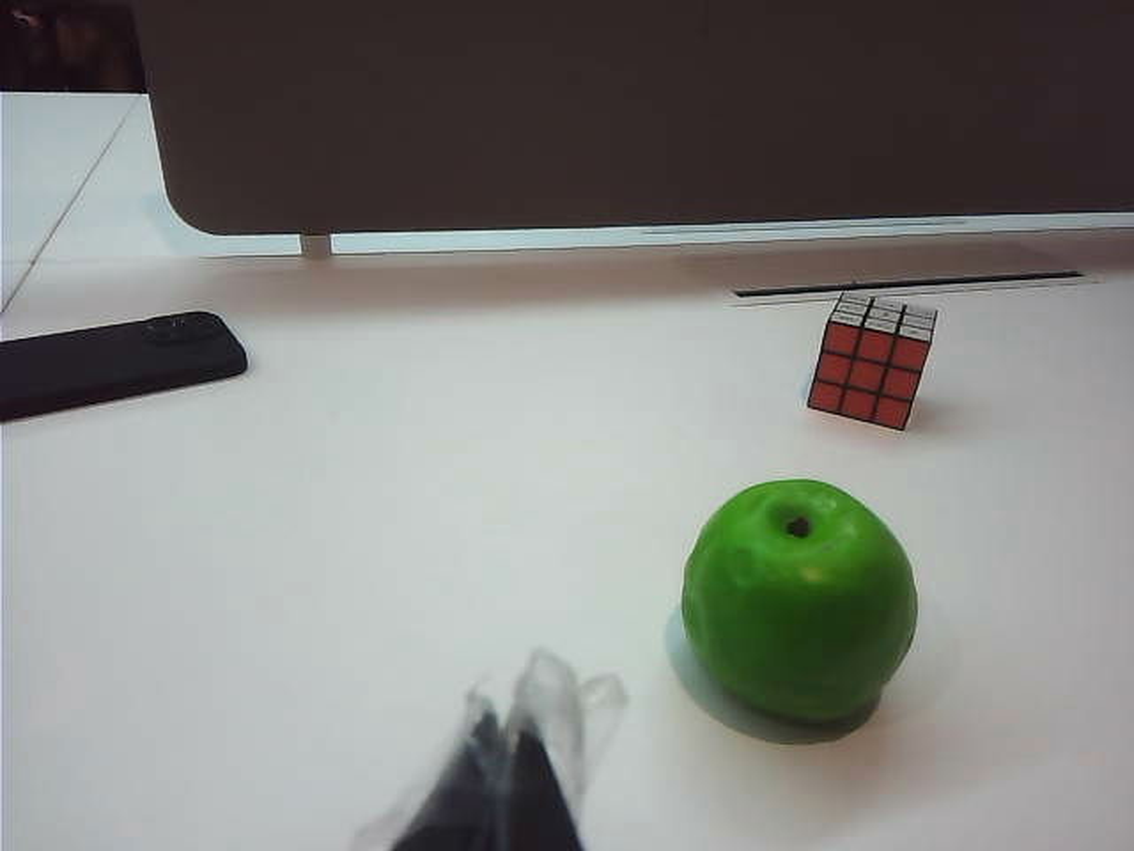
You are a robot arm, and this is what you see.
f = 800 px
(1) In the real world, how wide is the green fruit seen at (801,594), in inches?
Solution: 3.0 inches
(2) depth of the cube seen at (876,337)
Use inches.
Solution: 18.0 inches
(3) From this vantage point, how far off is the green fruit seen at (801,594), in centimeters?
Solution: 25.5 centimeters
